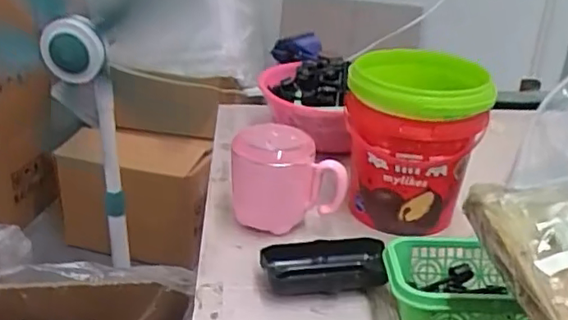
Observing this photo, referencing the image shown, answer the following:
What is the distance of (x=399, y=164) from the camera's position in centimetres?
55.5

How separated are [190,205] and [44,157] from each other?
519 millimetres

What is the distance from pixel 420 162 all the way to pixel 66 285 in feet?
2.10

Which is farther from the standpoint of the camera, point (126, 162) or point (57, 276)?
point (126, 162)

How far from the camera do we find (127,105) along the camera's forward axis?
138.3 centimetres

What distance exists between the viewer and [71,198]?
5.817 feet

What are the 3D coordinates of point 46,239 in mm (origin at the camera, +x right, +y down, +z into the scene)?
(-718, 239, 1813)

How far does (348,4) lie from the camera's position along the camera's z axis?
71.16 inches

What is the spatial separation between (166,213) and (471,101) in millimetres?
1286

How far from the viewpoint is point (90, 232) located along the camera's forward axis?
173.4 cm

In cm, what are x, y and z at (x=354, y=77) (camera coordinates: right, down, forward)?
(6.7, -7.8, 57.1)

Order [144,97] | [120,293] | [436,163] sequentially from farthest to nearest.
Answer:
[144,97]
[120,293]
[436,163]

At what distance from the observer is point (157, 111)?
1.35m

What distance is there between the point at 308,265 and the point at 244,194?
0.10 meters

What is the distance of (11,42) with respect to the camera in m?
1.41

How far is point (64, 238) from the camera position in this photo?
1786 millimetres

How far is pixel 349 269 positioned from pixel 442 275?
0.265 feet

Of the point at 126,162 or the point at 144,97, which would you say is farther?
the point at 126,162

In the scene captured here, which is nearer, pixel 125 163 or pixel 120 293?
pixel 120 293

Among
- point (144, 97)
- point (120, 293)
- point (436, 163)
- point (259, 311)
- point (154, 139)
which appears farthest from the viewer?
point (154, 139)

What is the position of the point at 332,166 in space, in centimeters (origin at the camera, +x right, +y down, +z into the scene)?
(4.6, 0.6, 57.3)

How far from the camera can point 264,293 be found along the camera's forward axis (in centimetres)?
50.5

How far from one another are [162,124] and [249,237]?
845mm
